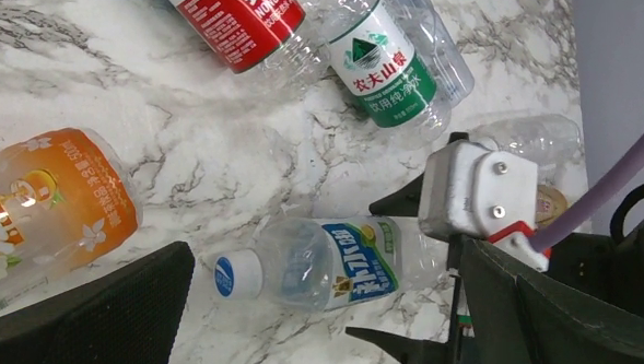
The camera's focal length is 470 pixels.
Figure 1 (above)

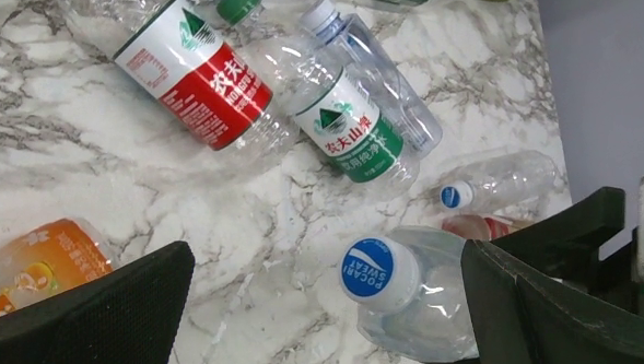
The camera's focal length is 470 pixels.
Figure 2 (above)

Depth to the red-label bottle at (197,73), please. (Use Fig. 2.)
About 314 mm
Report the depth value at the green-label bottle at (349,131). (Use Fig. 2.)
About 401 mm
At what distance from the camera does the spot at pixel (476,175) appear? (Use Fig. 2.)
About 551 mm
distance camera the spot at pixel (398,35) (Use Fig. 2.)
About 546 mm
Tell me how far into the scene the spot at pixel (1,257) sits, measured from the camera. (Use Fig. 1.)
About 198 mm
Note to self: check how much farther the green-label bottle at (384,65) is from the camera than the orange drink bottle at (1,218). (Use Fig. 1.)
About 165 mm
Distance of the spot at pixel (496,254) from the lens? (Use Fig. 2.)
About 124 mm
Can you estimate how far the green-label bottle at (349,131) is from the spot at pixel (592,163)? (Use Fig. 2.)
About 604 mm
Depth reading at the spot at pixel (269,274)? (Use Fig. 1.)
About 301 mm
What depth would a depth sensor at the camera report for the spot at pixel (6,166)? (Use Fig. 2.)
About 294 mm
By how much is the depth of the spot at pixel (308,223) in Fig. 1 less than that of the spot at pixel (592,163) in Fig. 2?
482 mm
